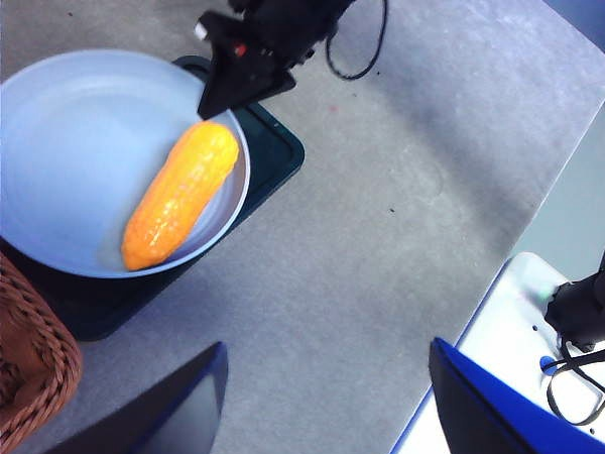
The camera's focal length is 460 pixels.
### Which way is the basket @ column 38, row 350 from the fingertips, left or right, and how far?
left 7.2 in

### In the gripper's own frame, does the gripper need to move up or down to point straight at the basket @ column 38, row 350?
down

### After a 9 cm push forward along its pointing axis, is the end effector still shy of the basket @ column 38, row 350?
yes

